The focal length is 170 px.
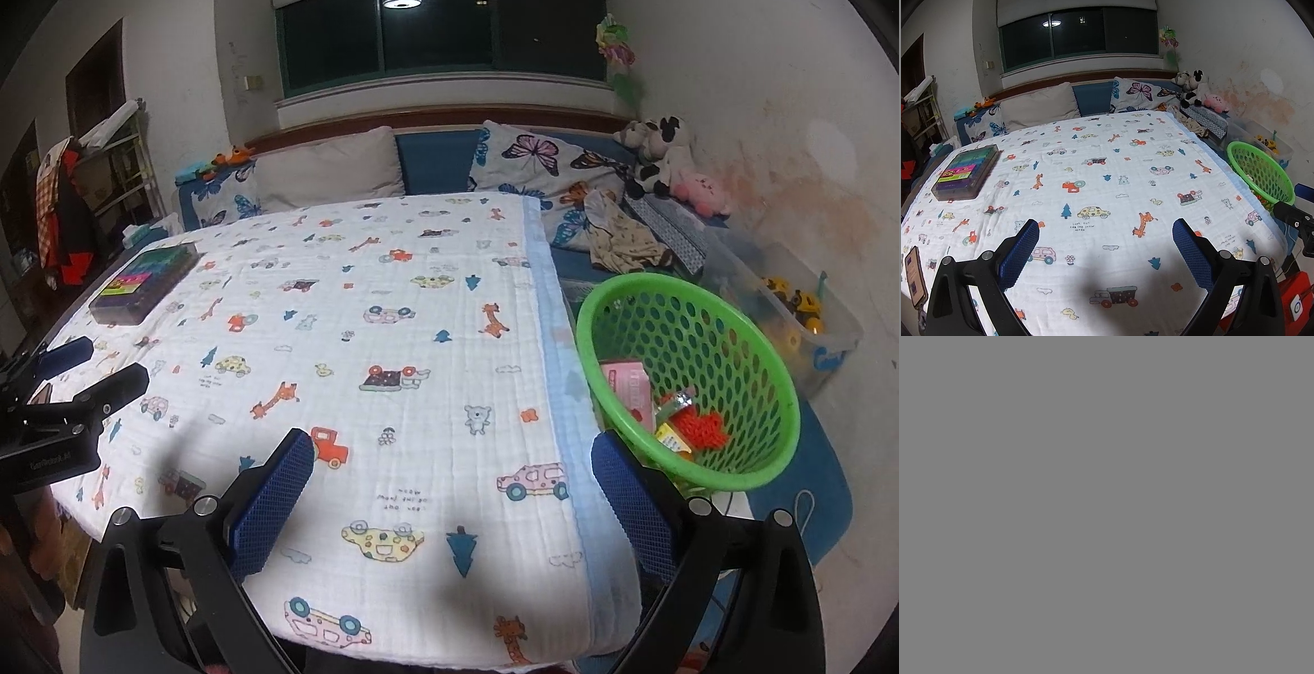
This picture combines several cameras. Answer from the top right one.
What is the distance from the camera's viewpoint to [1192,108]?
1225 mm

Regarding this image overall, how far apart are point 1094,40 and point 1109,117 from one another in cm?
175.0

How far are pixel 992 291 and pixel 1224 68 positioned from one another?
157.3cm

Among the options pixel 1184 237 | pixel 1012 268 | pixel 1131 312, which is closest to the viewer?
pixel 1012 268

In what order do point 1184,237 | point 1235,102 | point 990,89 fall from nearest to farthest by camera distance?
point 1184,237, point 1235,102, point 990,89

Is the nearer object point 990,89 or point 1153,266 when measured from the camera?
point 1153,266

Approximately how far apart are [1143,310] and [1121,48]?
234.3 centimetres

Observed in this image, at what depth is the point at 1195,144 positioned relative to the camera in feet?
1.405

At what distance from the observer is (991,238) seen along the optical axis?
218 millimetres

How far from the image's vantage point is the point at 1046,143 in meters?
0.480

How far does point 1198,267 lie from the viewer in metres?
0.066

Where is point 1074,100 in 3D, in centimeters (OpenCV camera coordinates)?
(-25.3, -52.3, 119.7)

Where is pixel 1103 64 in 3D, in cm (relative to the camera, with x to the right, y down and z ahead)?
(-3.8, -125.0, 173.3)

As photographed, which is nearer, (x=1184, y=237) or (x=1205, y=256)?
(x=1205, y=256)

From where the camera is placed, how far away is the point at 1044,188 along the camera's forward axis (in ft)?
1.046

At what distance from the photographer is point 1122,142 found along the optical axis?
1.491 ft

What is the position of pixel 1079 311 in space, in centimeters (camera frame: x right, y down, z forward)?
(-3.2, 16.7, 13.9)

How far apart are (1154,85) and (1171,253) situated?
1.359m

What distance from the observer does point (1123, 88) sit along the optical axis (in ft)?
3.930

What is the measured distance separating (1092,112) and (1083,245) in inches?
48.76

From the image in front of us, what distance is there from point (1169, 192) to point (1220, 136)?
0.941 m

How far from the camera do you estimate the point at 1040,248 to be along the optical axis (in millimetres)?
211

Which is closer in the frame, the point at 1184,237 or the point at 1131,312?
the point at 1184,237
